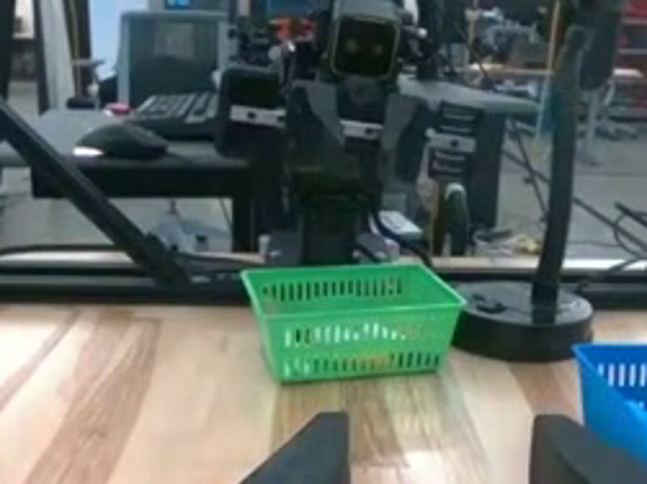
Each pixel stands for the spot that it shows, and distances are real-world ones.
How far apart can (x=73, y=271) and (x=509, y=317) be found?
15.95 inches

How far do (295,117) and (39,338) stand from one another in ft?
0.927

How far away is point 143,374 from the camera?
607mm

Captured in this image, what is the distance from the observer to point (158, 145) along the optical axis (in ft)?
3.769

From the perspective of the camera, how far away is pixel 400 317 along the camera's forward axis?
0.588 meters

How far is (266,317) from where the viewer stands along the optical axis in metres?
0.577

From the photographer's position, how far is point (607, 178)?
3790mm

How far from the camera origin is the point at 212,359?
63.5 cm

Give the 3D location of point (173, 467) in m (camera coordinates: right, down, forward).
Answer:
(-0.086, 0.131, 0.480)

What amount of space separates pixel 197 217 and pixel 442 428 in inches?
27.92

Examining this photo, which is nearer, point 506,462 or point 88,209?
point 506,462

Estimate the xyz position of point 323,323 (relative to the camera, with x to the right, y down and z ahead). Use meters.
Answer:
(0.000, 0.056, 0.575)

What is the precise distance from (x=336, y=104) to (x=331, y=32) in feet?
0.161

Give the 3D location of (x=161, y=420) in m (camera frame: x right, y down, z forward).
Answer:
(-0.104, 0.115, 0.534)

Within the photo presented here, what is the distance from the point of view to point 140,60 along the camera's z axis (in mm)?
3347

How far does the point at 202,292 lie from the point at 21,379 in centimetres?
20.1

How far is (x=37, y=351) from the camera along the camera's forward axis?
648 millimetres

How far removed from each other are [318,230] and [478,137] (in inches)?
7.32

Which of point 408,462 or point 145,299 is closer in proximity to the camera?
point 408,462

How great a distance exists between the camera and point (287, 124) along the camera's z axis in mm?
573
